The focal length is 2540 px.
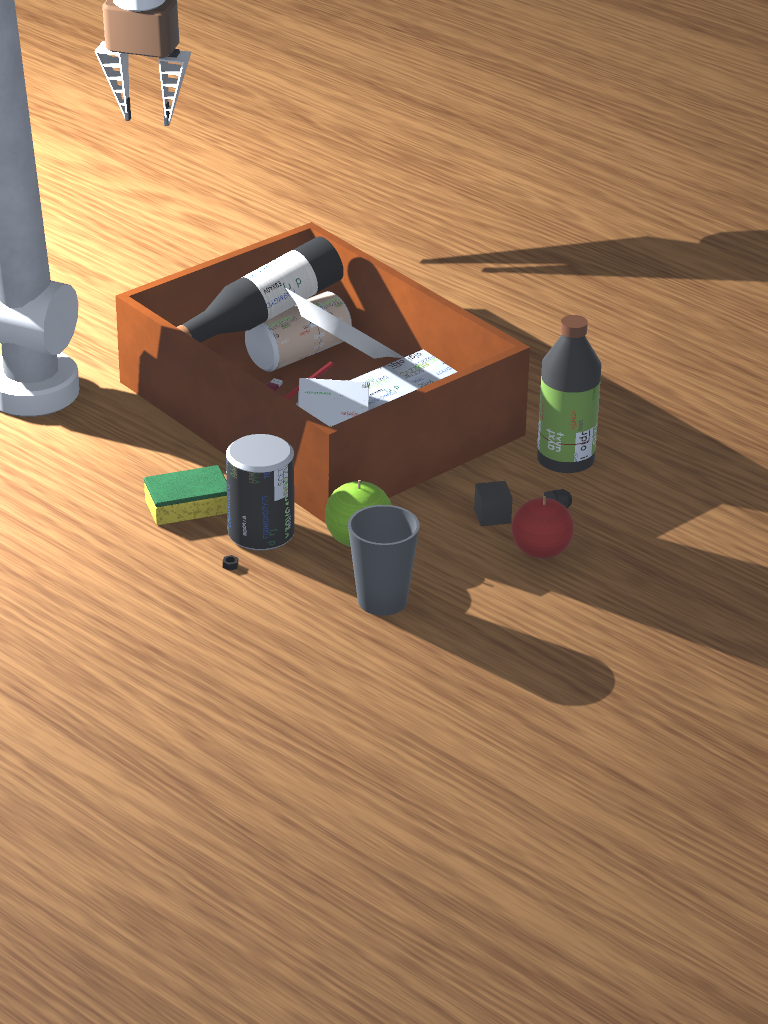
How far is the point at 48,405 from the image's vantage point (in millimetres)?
3004

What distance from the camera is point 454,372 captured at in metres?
2.978

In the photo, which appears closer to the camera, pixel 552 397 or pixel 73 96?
pixel 552 397

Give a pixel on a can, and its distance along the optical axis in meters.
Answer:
[294, 334], 3.073 meters

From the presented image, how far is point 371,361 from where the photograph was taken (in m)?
3.123

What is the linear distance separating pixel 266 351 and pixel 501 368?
32.5 cm

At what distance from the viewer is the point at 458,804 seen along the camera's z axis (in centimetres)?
243.7

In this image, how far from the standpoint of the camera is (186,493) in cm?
282.2

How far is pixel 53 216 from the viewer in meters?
3.438

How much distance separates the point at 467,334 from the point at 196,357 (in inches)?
12.74

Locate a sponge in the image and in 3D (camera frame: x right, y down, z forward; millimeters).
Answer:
(186, 495), at (-220, -18, 2819)

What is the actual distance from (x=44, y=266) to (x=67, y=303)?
6.4cm

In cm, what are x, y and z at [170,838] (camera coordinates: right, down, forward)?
(-20.1, 30.8, 239.0)

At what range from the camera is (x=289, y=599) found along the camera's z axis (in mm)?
2711

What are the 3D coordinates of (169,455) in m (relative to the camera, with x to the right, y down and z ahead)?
(-0.249, -0.066, 2.944)

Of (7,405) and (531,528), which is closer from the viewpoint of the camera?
(531,528)

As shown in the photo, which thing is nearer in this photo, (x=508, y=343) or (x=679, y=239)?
(x=508, y=343)

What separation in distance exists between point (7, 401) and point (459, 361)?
1.765ft

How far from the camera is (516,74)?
12.610 feet
